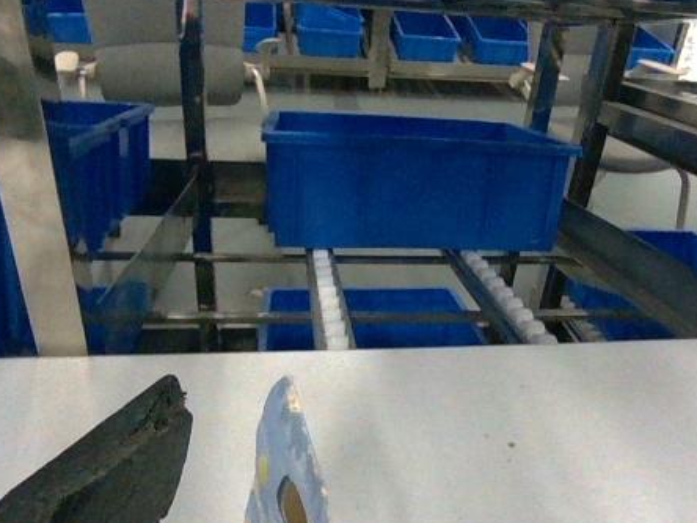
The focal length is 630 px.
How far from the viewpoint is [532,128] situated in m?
1.188

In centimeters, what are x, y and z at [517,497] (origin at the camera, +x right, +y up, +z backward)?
(11.3, -15.7, -41.1)

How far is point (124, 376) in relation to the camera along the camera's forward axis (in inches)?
19.23

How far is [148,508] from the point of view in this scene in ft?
0.299

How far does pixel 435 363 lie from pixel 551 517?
0.518ft

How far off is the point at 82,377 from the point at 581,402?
15.14 inches

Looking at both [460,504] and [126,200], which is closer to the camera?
[460,504]

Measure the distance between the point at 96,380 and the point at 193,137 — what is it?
0.727 m

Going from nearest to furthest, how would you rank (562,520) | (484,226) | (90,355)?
(562,520) < (90,355) < (484,226)

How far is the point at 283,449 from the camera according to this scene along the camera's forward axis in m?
0.251

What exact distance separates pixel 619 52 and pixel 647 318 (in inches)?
19.12

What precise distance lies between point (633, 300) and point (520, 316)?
225 mm

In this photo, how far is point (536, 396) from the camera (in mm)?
493

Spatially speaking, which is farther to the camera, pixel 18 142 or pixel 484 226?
pixel 484 226

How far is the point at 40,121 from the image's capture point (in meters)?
0.417

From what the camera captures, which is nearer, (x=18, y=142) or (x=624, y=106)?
(x=18, y=142)

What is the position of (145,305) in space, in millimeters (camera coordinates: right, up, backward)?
(-237, -52, -761)

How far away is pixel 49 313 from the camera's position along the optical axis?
1.602 ft

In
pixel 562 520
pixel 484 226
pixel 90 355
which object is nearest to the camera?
pixel 562 520

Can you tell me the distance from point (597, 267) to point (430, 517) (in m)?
0.671

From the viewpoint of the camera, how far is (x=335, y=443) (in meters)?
0.445

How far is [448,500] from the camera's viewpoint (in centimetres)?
40.7

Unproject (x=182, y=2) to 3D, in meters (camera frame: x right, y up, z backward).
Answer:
(-0.268, 0.424, -1.043)
